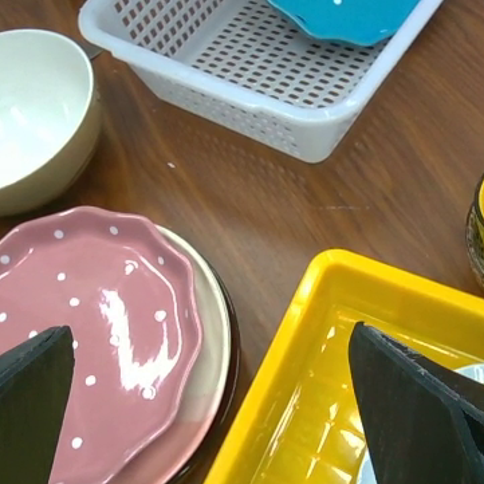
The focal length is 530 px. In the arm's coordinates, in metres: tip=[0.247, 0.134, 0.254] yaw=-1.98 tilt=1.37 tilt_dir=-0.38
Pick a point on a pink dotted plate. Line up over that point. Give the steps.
Pink dotted plate: pixel (91, 271)
Going straight down, the gripper lands at: (275, 462)
Offset right in the image ≈ -0.115 m
Offset up in the image ≈ 0.119 m
Image right, in the arm's axes = (cos(yaw), sin(yaw)) = (cos(-1.98), sin(-1.98)) = (-0.398, -0.917)
Image up, in the arm's axes = (-sin(yaw), cos(yaw)) = (0.917, -0.398)
Move = offset right × image right + offset up × image up = -0.115 × (-0.398, -0.917) + 0.119 × (0.917, -0.398) = (0.155, 0.058) m
Goal = tip + move = (0.247, 0.134) + (0.155, 0.058) = (0.402, 0.192) m
Length of the move = √(0.155² + 0.058²) = 0.165 m
Lined up before moving (within 0.02 m)? 0.165 ≥ 0.02, so no
